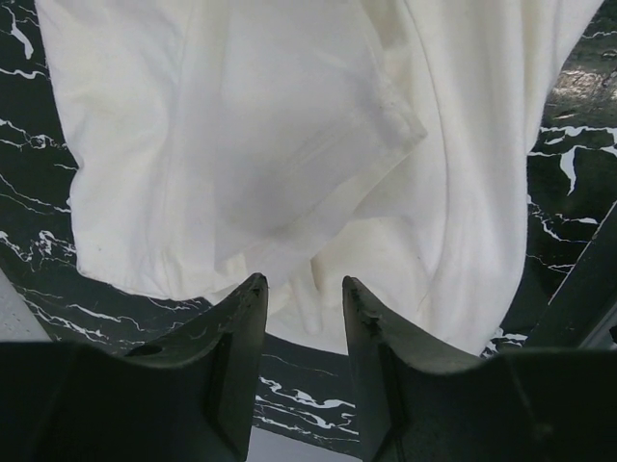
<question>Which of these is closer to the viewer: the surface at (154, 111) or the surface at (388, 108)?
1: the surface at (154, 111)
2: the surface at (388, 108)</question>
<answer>2</answer>
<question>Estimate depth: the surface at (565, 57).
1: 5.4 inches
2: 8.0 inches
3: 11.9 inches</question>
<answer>1</answer>
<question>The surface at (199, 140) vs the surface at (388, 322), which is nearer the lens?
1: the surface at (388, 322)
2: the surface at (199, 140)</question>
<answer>1</answer>
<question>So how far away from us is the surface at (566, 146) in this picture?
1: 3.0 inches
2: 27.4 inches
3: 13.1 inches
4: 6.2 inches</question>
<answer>4</answer>
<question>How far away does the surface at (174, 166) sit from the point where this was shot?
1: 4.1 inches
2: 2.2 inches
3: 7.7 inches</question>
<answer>3</answer>
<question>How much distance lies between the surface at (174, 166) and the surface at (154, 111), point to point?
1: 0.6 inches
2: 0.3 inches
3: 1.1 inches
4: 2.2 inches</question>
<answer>3</answer>
